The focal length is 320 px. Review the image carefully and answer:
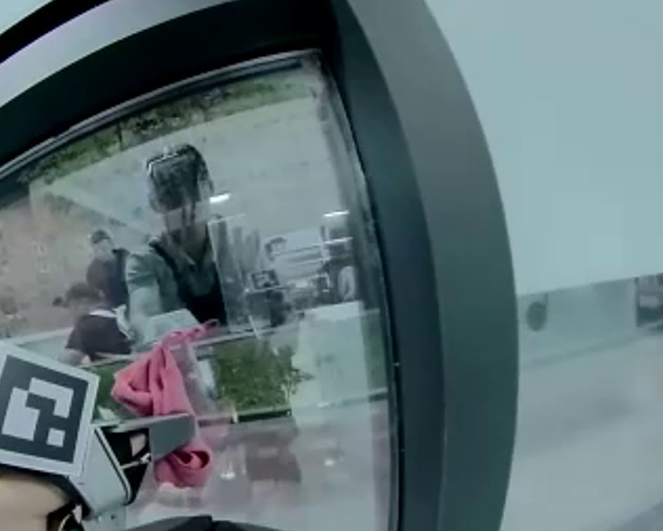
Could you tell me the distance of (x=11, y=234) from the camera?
28.9 cm

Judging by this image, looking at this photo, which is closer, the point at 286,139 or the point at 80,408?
the point at 80,408

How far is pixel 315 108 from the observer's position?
1.109 ft

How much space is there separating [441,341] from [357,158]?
0.613ft

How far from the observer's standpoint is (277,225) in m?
0.330

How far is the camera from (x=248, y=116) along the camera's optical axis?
1.085ft

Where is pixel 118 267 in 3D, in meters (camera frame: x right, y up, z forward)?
(-0.238, 0.011, 0.313)

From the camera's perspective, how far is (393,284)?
0.955 ft

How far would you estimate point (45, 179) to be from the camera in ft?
0.976

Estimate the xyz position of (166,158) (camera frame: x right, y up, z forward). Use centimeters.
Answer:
(-16.8, 12.6, 32.1)

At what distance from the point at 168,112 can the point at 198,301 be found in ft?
0.695

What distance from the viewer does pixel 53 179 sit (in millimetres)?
300

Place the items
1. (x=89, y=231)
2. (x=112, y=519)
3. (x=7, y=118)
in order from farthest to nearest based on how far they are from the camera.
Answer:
(x=89, y=231) → (x=7, y=118) → (x=112, y=519)

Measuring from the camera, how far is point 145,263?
1.041 feet

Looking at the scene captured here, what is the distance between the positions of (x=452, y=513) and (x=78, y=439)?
0.269m

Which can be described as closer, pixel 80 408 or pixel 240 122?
pixel 80 408

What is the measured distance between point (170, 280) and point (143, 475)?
0.212m

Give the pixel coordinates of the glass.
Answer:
[263, 231]
